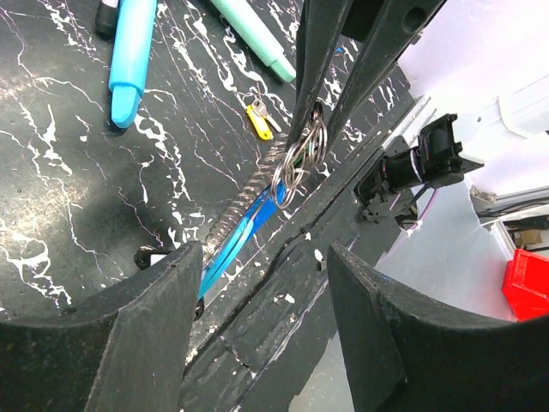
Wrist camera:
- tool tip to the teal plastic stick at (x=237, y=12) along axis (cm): 37
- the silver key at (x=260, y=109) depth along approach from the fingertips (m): 0.30
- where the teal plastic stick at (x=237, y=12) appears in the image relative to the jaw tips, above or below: above
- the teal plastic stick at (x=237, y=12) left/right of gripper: left
